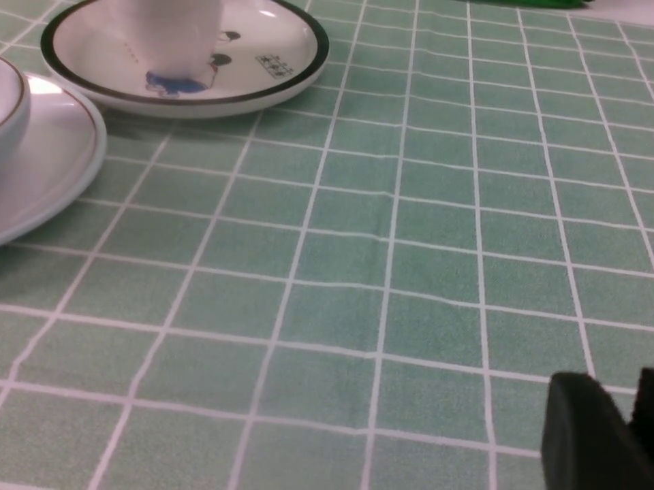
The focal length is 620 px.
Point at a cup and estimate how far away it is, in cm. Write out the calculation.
Position in the image: (171, 28)
Edge pixels: (125, 39), (216, 39)
Span in pixels = 216 - 125 = 91 px
True span ≈ 5.7 cm
Depth = focal length · true span / span in pixels = 620 · 5.7 / 91 = 38.8 cm
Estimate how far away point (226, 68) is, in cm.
43.9
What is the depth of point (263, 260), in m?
0.313
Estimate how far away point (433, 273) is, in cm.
31.9
